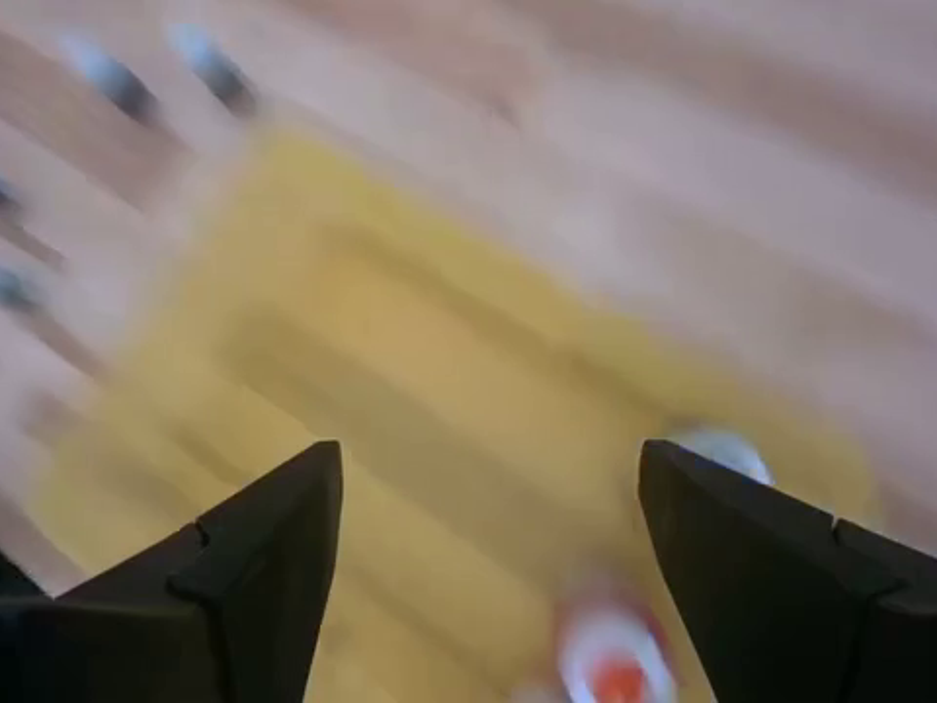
Prompt: Is more or less of the red bottle at x=610, y=661 found on the photo's right half than on its left half?
Response: more

Prompt: If the camera rolled a half turn around its lens axis, which side of the image would the red bottle at x=610, y=661 be on, right or left?
Response: left

